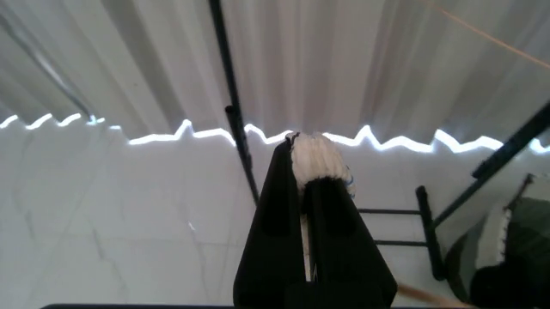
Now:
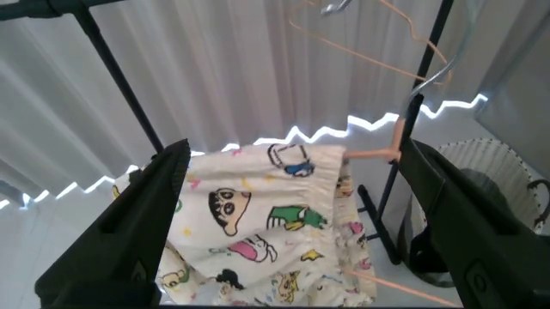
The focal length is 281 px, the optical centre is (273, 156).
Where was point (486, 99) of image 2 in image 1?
out of view
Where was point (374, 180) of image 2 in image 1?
[437, 185]
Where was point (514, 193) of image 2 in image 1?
out of view
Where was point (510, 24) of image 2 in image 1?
out of view
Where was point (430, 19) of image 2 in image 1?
out of view
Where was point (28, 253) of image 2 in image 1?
[90, 166]
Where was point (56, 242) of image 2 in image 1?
[113, 162]
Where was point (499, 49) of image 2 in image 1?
out of view
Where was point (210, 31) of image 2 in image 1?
out of view
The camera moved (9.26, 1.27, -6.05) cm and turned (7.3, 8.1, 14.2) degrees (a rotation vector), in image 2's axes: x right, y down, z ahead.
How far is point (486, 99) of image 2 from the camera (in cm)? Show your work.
Match in image 1: out of view, so can't triangulate
Depth by eye ≈ 160.2 cm
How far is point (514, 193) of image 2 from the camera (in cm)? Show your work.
Match in image 1: out of view, so can't triangulate
Depth by eye ≈ 94.1 cm
